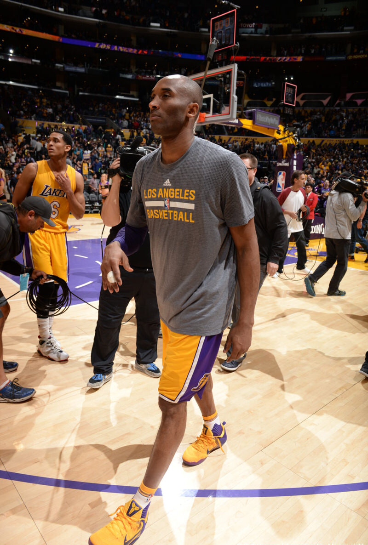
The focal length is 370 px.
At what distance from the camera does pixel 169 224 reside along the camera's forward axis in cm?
164

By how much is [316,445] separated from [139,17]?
115ft

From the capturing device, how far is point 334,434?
8.44 ft

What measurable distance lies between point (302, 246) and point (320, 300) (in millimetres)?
1799

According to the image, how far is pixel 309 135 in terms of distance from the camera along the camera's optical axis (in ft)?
88.6

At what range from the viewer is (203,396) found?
220cm

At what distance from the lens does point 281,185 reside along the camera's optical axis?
1121 centimetres

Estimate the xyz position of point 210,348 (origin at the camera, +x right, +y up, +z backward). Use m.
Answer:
(0.12, -0.35, -1.70)

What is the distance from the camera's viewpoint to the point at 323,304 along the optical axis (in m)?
5.57

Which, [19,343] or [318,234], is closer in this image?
[19,343]

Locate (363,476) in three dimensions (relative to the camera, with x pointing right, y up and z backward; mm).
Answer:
(1056, -1205, -2178)

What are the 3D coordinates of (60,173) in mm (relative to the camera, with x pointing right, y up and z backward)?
(-1083, 868, -3252)

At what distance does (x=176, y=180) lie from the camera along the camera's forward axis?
158 cm

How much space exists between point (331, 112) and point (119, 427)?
1240 inches

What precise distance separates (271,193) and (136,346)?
1.99m

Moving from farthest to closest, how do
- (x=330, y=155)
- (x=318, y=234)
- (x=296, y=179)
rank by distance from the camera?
1. (x=330, y=155)
2. (x=318, y=234)
3. (x=296, y=179)

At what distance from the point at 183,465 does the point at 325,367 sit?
6.41 feet

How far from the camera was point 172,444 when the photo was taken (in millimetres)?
1670

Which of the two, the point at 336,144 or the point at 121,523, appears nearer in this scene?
the point at 121,523

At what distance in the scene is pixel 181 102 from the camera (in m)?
1.53

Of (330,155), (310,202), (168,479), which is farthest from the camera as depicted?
(330,155)

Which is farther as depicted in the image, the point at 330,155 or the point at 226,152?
the point at 330,155

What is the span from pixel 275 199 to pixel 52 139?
2.11m
